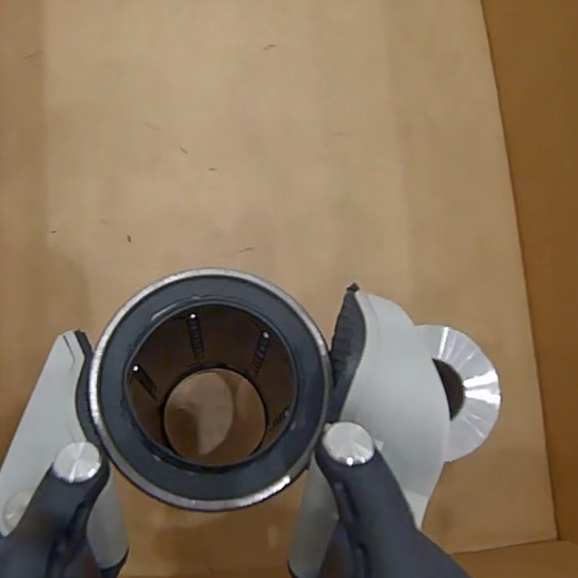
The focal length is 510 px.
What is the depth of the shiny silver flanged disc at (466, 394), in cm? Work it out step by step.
Real size ≈ 3.3 cm
Edge pixels: (453, 328), (477, 447)
Apparent size = √((477 - 453)² + (447 - 328)²) = 121 px
Depth = focal length · real size / apparent size = 510 · 3.3 / 121 = 13.9 cm
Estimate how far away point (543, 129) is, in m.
0.181
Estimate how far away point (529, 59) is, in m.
0.185
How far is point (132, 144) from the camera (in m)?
0.194
